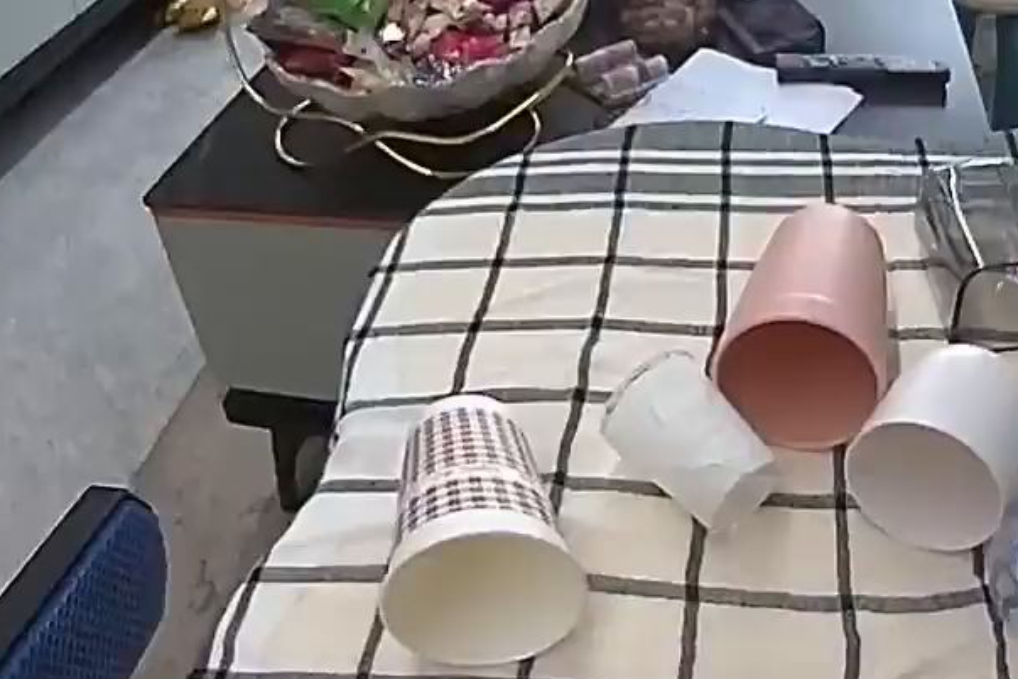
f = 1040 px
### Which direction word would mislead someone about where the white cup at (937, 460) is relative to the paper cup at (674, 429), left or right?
left

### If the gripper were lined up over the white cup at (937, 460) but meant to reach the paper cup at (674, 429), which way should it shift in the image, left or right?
left

